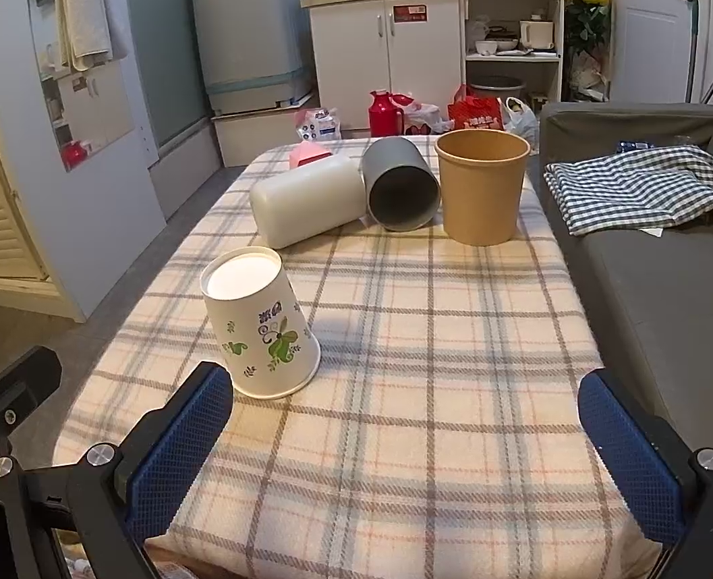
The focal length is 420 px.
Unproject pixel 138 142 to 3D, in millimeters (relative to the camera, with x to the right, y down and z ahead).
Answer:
(-870, -541, 1395)

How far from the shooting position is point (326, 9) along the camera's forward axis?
158.5 cm

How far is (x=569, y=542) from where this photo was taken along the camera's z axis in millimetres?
161

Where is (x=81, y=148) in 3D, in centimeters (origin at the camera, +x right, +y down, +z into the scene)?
(-93.1, -42.7, 110.1)

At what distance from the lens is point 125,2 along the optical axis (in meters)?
1.153

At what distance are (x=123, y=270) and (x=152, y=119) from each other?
0.663 m

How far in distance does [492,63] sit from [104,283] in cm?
194.9

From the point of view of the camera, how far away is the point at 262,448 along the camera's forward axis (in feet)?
0.782

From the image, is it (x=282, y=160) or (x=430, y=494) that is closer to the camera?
(x=430, y=494)

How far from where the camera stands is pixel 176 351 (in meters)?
0.314

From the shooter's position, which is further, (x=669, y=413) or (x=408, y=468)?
(x=669, y=413)

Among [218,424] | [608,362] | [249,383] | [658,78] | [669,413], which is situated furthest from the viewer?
[658,78]

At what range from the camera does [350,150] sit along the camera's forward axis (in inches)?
23.63

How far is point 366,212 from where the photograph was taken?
0.417 m

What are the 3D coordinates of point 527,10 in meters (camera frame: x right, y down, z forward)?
(0.815, -1.368, 1.581)

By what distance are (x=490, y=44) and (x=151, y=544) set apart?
6.995 ft

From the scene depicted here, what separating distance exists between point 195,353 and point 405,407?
168 millimetres

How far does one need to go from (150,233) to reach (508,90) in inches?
68.10

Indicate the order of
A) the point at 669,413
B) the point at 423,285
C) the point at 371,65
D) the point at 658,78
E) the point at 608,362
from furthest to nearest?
1. the point at 371,65
2. the point at 658,78
3. the point at 608,362
4. the point at 669,413
5. the point at 423,285

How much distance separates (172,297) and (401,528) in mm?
287

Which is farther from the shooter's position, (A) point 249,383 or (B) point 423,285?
(B) point 423,285

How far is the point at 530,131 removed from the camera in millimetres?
1696

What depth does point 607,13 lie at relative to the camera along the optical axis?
1.423 meters
